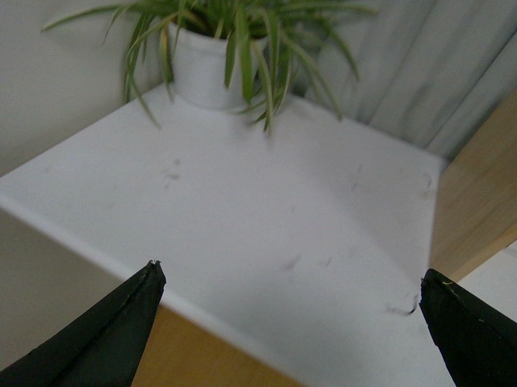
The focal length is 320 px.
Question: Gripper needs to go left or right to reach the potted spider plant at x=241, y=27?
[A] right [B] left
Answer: B

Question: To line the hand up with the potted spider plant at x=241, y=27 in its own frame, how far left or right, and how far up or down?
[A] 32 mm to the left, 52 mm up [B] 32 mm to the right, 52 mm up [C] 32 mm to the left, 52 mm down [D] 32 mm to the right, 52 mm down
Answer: A

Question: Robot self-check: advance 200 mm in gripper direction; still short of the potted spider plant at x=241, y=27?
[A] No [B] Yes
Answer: B

